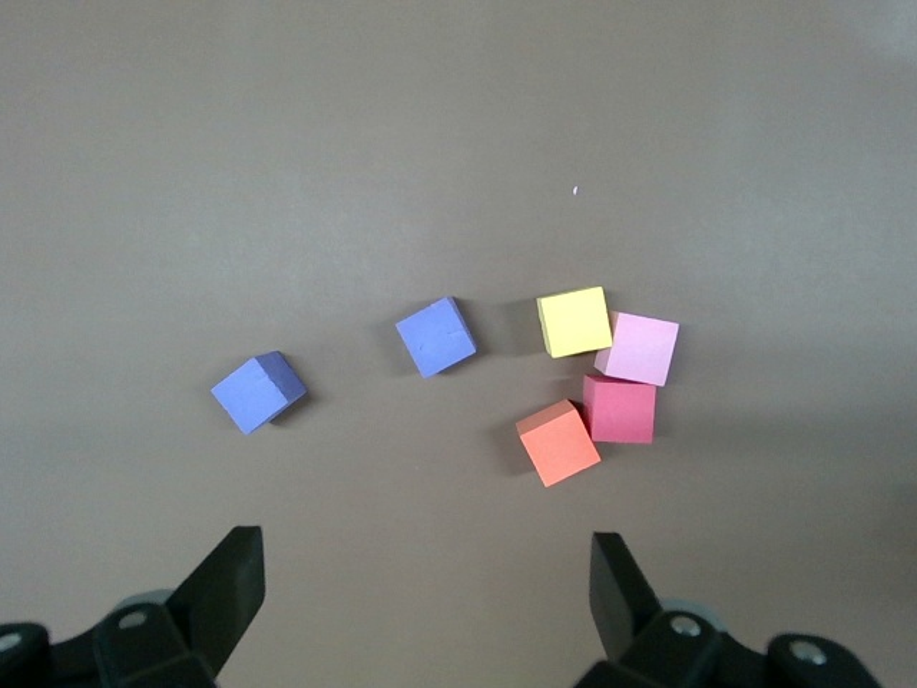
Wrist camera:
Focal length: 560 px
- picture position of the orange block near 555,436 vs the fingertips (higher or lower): higher
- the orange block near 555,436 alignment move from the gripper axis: right by 10.1 centimeters, then down by 5.8 centimeters
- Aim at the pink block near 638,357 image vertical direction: up
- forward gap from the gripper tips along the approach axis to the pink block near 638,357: 38.1 centimeters
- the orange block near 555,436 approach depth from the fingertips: 38.5 centimeters
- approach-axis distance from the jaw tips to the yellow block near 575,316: 38.0 centimeters
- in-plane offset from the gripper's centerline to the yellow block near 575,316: right by 11.8 centimeters, then up by 6.2 centimeters
